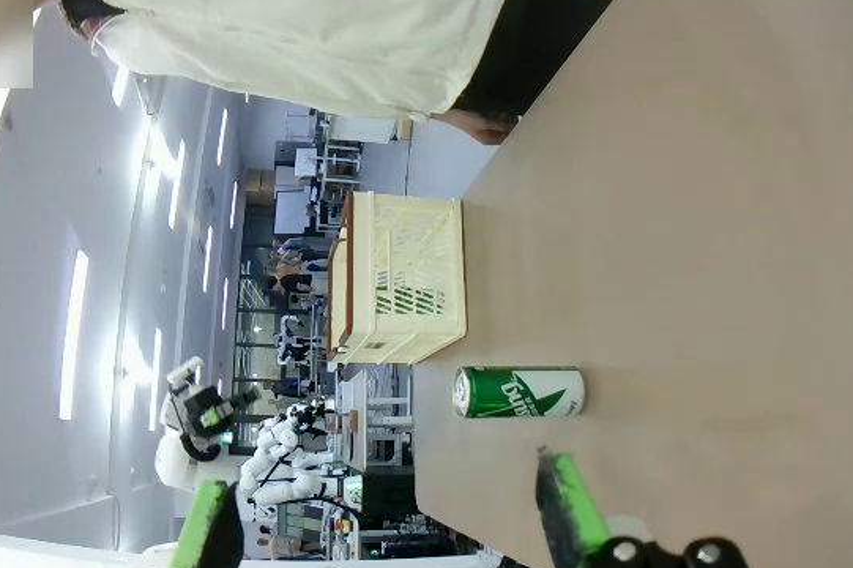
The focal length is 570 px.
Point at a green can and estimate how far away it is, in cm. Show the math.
Pixel: (516, 390)
Edge pixels: (451, 392), (585, 392)
Span in pixels = 585 - 451 = 134 px
Real span: about 14.3 cm
Depth = focal length * real span / span in pixels = 570 * 14.3 / 134 = 60.8 cm
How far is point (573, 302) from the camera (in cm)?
61.2
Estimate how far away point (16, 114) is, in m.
2.075
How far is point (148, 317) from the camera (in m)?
4.116
